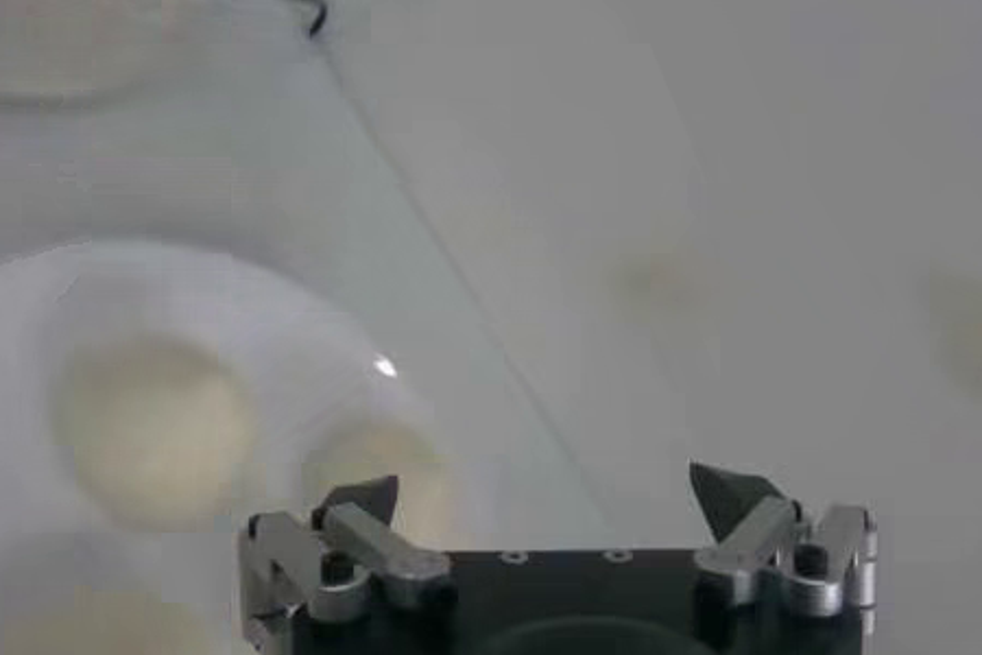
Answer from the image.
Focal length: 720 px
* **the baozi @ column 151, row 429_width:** 8.5 cm
